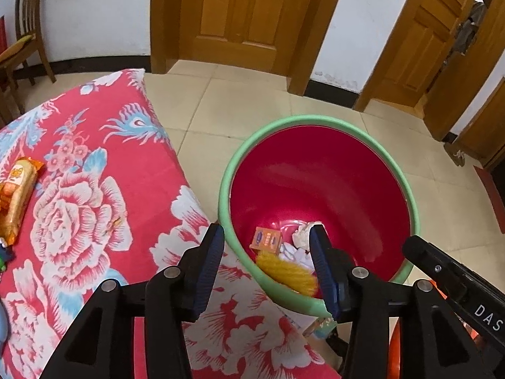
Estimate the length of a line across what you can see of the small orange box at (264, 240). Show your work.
Real span ≈ 5.2 cm
Edge pixels: (252, 238), (280, 244)
Span in pixels = √((280 − 252)² + (244 − 238)²) = 29 px
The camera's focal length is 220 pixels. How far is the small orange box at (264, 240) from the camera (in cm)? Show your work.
Depth = focal length × real span ÷ span in pixels = 220 × 5.2 ÷ 29 = 39.4 cm
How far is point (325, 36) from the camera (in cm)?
101.7
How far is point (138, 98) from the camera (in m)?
0.237
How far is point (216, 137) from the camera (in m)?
0.984
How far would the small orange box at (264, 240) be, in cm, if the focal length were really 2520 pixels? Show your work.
Depth = focal length × real span ÷ span in pixels = 2520 × 5.2 ÷ 29 = 451.9 cm
